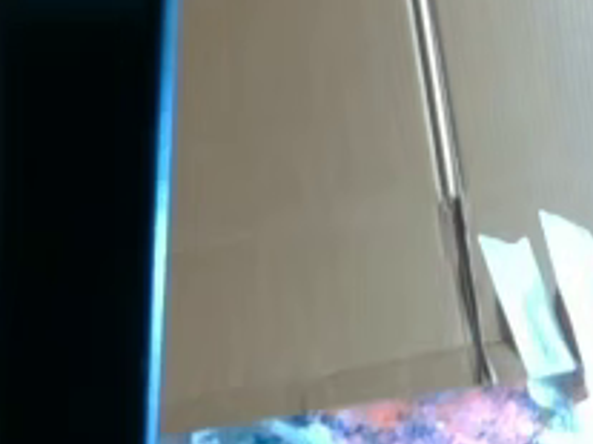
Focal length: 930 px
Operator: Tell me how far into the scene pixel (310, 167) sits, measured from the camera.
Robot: 105.4 cm
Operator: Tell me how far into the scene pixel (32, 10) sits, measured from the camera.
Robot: 4.4 cm
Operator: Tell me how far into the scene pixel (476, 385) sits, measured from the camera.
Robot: 113.2 cm
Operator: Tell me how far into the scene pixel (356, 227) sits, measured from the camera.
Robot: 107.5 cm
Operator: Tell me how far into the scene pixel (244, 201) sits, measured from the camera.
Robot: 105.4 cm
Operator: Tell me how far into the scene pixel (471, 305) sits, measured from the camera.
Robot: 111.1 cm
